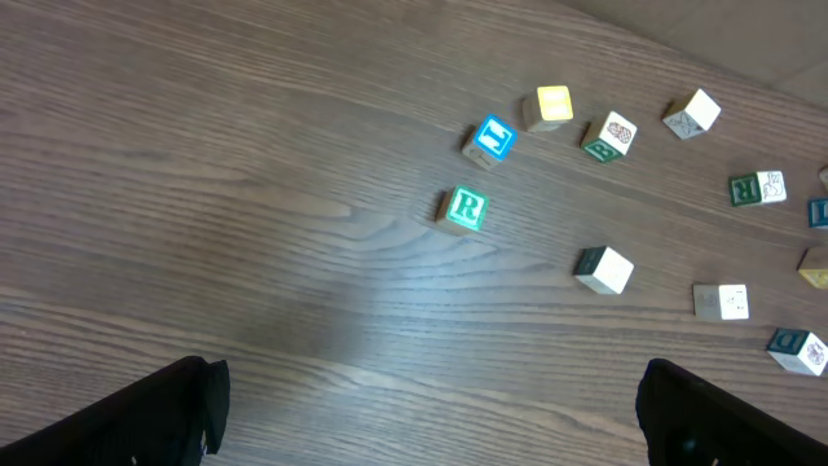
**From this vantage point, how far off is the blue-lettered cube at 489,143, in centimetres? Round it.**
34 centimetres

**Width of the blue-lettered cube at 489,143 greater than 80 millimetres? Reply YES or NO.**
NO

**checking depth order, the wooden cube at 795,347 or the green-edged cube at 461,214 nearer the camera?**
the green-edged cube

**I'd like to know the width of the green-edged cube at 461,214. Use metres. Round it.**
0.04 metres

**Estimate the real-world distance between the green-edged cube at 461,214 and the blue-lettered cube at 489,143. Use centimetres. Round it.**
6 centimetres

